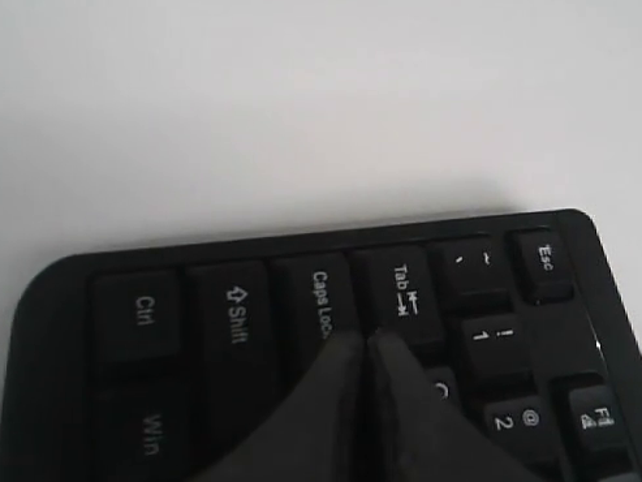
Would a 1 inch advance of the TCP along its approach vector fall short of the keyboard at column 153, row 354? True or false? False
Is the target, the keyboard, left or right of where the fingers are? Left
